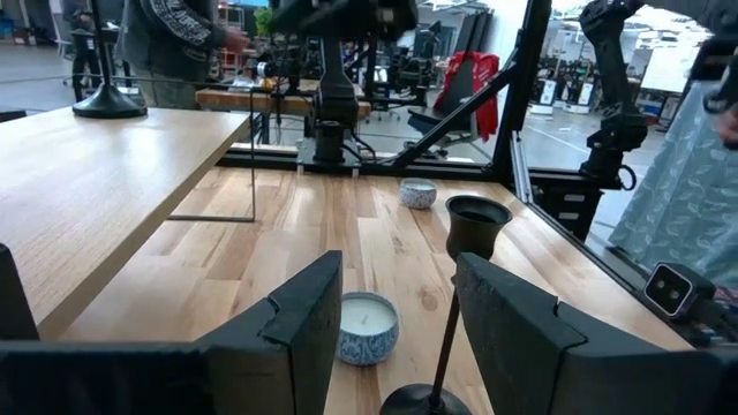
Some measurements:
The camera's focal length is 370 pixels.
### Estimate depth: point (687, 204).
225.5 cm, roughly.

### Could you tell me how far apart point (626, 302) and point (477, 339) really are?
Around 43.5 cm, point to point.

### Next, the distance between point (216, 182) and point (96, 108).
Roughly 27.4 cm in a straight line.

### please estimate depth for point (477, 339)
That's 9.2 cm.

